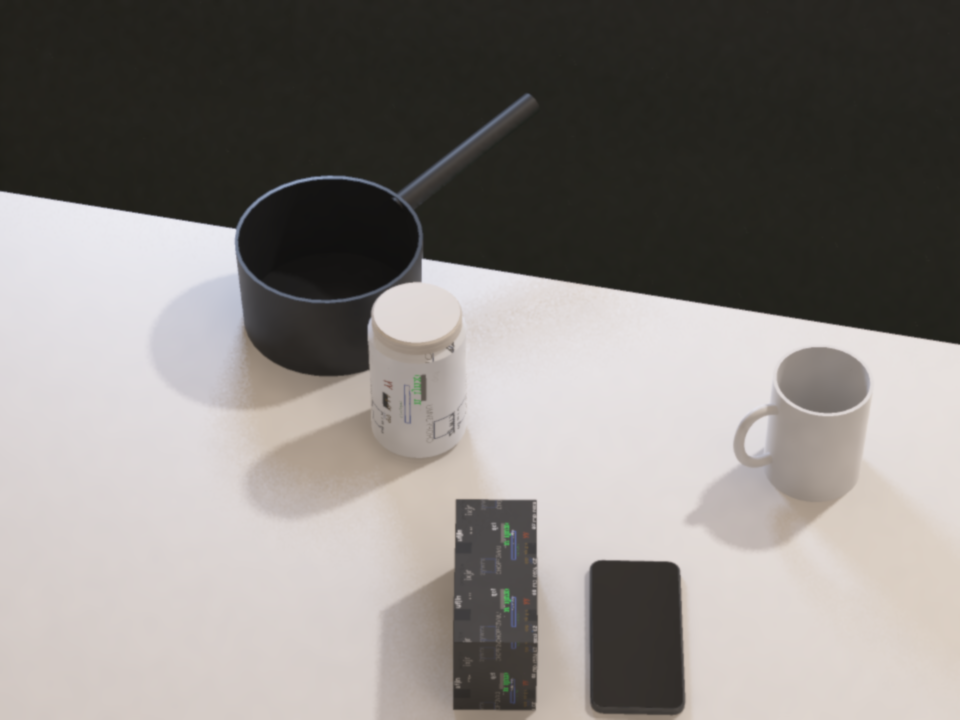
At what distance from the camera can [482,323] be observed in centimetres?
243.4

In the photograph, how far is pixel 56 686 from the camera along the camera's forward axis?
6.999ft

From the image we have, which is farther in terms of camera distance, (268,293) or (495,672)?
(268,293)

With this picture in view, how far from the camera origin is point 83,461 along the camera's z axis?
230.9 centimetres

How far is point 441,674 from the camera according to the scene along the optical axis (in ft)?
7.032

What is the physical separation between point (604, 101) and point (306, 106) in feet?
1.075

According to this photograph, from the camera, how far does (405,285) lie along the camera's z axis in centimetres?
226.2

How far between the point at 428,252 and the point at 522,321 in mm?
492

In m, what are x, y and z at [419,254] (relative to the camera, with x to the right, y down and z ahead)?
(-0.054, -0.095, 2.364)

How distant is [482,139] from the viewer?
2.448 meters

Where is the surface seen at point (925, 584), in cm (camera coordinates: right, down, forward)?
(37.5, 18.9, 221.3)

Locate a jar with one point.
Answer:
[417,370]

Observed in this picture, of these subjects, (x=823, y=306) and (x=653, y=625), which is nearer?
(x=653, y=625)

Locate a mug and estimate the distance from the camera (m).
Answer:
[810, 439], 2.225 m

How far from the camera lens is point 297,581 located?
2.213 m

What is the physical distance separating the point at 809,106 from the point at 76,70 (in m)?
0.794

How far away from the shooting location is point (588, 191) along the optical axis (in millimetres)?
2795

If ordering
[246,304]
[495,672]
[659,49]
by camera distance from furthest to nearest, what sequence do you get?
[659,49]
[246,304]
[495,672]

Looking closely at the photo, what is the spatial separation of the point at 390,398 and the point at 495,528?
0.603 ft
